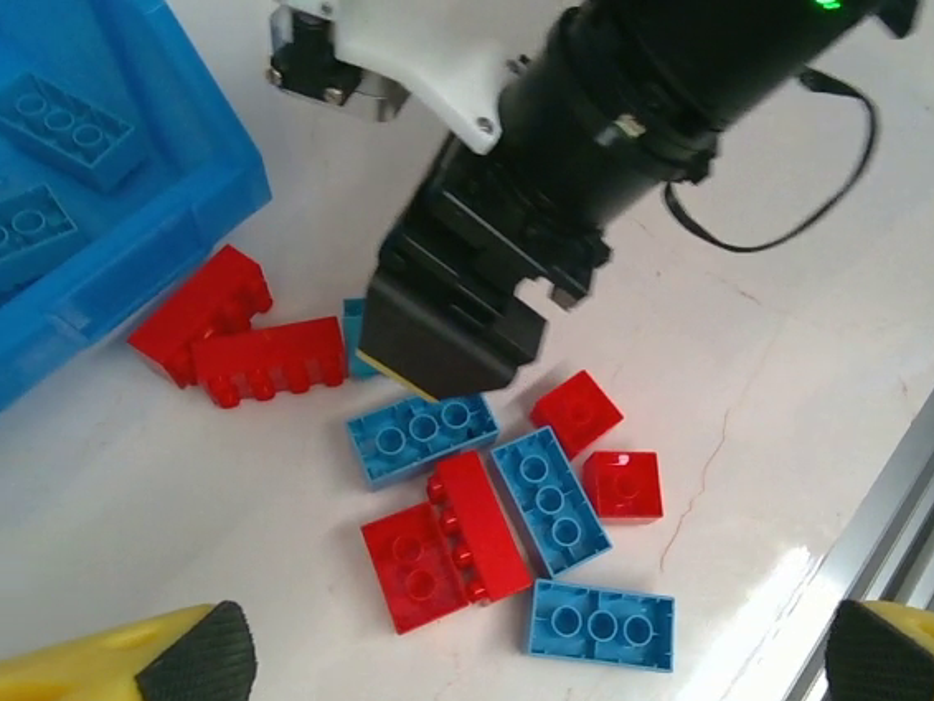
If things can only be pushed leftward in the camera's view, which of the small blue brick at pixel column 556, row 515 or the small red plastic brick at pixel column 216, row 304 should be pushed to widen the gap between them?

the small red plastic brick

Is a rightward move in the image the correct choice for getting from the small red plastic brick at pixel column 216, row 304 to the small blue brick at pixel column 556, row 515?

yes

